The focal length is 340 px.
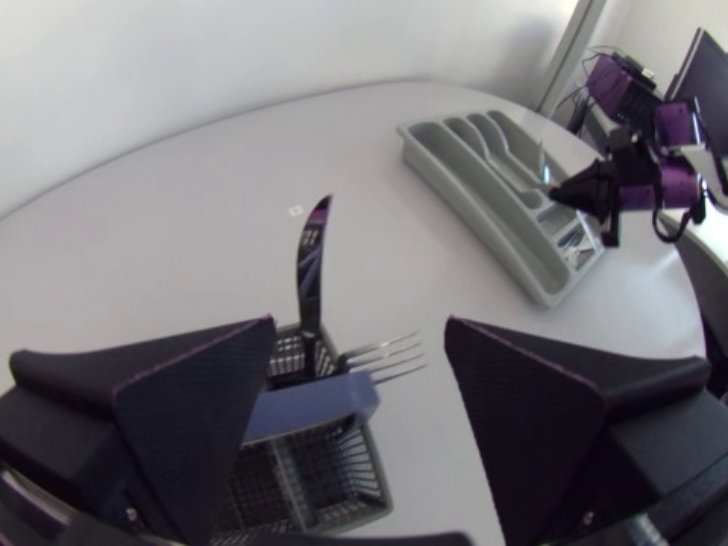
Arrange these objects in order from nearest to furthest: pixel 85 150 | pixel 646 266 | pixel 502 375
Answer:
pixel 502 375, pixel 85 150, pixel 646 266

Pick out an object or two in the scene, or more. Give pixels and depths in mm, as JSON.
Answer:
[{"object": "basket", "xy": [322, 464], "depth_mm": 293}, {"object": "knife", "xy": [314, 266], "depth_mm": 205}]

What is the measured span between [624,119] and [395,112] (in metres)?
1.012

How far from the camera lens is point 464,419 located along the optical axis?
0.340 metres

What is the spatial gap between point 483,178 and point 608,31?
1.657 metres

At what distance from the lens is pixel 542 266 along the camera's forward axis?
471mm

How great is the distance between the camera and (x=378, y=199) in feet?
1.617

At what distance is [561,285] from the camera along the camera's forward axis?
434 millimetres

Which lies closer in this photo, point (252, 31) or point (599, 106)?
point (252, 31)

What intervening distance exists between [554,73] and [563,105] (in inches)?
23.22

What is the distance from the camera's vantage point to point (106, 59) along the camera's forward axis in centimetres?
32.6

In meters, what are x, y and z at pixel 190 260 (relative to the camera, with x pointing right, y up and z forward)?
(-0.214, 0.013, 0.386)

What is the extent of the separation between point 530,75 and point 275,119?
103.4cm

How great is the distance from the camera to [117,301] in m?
0.336

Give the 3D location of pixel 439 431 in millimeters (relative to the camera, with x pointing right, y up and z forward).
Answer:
(79, -168, 330)

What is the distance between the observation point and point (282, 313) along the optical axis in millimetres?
373

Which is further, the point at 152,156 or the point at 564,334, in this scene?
the point at 152,156

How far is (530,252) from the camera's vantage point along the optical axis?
0.482 meters
